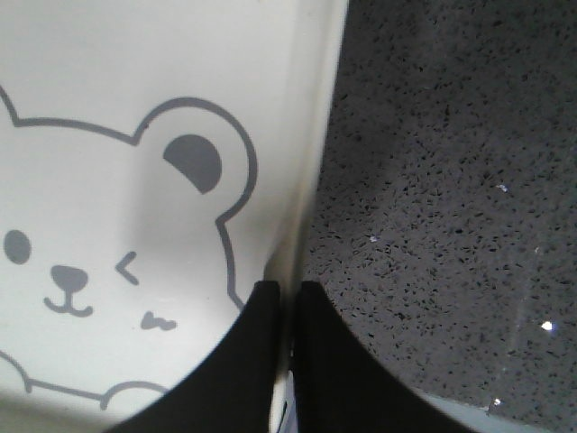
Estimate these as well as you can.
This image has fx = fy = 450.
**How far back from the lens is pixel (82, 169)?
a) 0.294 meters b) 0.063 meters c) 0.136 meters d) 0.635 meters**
c)

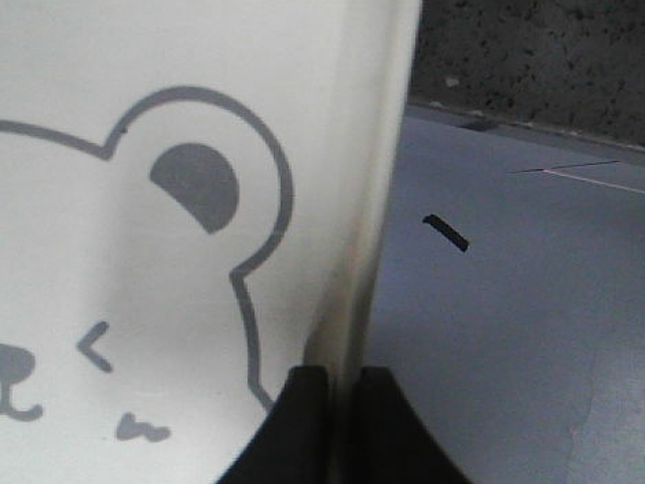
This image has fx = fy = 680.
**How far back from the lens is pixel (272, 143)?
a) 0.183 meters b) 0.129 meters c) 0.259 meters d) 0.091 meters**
b)

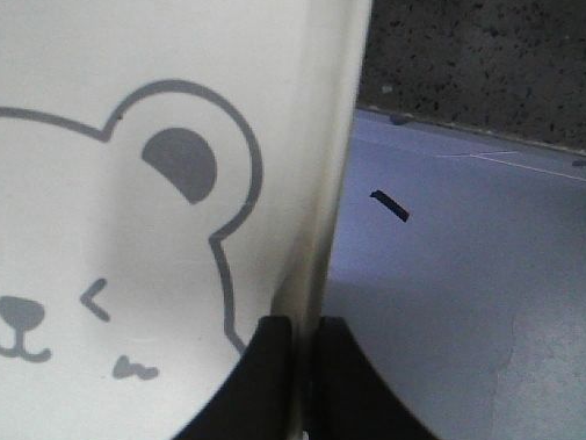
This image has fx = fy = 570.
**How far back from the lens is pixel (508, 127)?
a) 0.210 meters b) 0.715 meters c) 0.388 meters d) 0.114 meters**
a)

